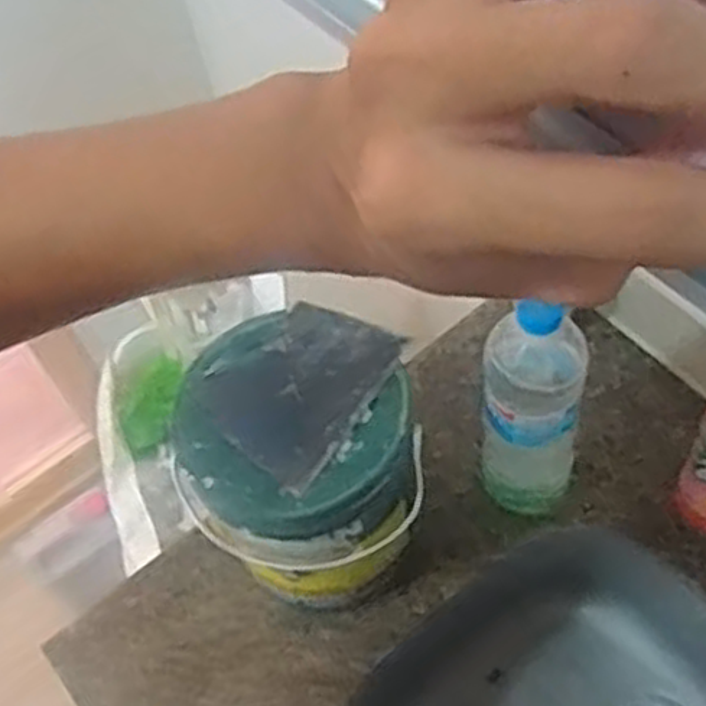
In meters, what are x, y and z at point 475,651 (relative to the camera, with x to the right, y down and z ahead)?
(0.132, 0.320, 1.048)

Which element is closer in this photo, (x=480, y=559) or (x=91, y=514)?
(x=480, y=559)

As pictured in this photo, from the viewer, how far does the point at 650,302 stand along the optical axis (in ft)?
3.111

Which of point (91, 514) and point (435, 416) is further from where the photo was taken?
point (91, 514)

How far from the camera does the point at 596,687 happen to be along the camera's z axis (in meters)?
1.036

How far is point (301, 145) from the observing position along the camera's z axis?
0.238 meters

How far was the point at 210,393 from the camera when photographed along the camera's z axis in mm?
755

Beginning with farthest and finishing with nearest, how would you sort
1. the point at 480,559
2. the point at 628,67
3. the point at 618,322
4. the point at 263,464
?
the point at 618,322 > the point at 480,559 > the point at 263,464 > the point at 628,67

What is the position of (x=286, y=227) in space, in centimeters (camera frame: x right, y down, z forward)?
(-1.6, -3.2, 24.7)

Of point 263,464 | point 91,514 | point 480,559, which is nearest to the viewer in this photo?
point 263,464

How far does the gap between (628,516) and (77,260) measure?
0.725 m

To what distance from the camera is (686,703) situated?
0.995 m

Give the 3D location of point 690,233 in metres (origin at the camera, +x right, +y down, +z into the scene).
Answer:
(0.053, -0.019, 0.149)

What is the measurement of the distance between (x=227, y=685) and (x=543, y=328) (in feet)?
1.393

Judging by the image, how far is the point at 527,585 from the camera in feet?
3.401

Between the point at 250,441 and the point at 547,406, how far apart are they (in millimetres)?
225

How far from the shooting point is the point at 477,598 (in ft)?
3.405

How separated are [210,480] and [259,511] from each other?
0.044 meters

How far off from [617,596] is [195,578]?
0.440m

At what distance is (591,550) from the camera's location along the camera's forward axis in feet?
3.354

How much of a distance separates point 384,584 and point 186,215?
693 mm

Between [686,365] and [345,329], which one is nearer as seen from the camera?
[345,329]

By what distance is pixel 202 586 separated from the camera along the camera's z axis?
90.7 centimetres
